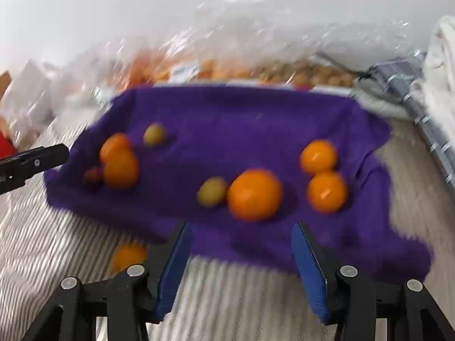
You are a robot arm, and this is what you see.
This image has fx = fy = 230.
Query: Width of the greenish fruit seen at (212, 191) greater than 0.61 in? (yes/no)
Result: yes
Query: Report the depth value at the greenish fruit seen at (212, 191). [inches] Leave out the unit.
Result: 7.8
